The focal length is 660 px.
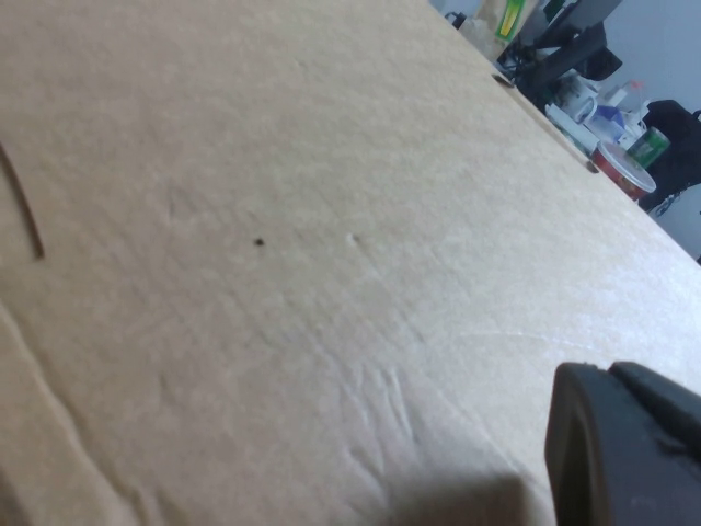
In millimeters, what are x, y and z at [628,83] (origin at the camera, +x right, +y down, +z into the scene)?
(772, -508, 1821)

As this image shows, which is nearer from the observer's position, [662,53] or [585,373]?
[585,373]

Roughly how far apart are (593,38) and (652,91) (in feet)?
1.399

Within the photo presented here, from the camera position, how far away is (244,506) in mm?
101

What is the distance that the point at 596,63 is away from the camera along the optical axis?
156.1 centimetres

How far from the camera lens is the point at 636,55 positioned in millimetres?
1802

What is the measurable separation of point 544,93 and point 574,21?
324 mm

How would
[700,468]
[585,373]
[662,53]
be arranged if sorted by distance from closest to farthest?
[700,468]
[585,373]
[662,53]

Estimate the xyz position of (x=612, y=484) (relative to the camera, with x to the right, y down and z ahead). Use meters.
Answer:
(0.031, 0.025, 0.077)

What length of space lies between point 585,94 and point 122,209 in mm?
1604

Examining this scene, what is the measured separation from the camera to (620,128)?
5.242 ft

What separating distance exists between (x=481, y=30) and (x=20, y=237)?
1236 mm

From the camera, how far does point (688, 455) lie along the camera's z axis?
0.084 metres

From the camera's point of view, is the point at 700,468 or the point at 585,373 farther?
the point at 585,373

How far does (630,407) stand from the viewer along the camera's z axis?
0.318 feet

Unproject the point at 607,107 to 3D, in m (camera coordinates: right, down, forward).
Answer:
(0.652, -0.404, 1.660)

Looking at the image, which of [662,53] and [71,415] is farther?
[662,53]

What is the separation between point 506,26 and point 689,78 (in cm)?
81.3

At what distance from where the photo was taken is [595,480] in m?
0.080

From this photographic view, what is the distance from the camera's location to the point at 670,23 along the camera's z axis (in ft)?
5.748

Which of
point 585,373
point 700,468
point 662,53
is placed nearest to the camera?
point 700,468

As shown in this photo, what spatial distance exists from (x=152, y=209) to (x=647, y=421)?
0.317ft

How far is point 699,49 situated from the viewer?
172.9 cm
